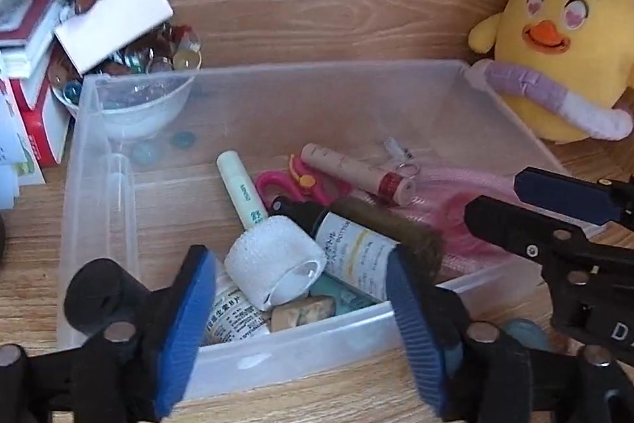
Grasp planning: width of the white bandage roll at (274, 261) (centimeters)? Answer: Something like 3.8 centimeters.
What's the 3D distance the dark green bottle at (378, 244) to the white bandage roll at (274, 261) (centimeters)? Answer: About 4.3 centimeters, straight-line.
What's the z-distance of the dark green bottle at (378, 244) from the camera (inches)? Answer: Maybe 6.3 inches.
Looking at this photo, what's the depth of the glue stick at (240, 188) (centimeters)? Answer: The camera is 23.6 centimeters from the glue stick at (240, 188).
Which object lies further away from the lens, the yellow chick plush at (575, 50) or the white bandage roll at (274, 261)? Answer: That would be the yellow chick plush.
